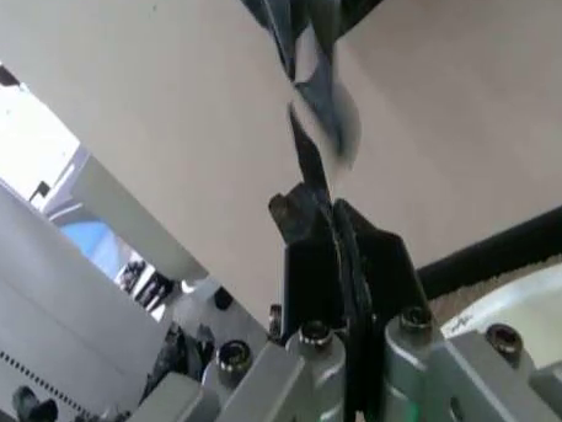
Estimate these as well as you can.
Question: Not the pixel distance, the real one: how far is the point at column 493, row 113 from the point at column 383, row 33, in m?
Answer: roughly 0.137 m

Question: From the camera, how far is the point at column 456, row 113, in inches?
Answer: The depth is 17.3 in.

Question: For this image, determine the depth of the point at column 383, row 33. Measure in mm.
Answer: Looks like 419 mm.

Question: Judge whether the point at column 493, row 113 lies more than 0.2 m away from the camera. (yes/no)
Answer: yes

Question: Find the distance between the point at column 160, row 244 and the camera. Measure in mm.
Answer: 1101 mm or so.

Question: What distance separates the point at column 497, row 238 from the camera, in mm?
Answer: 512 mm, roughly.

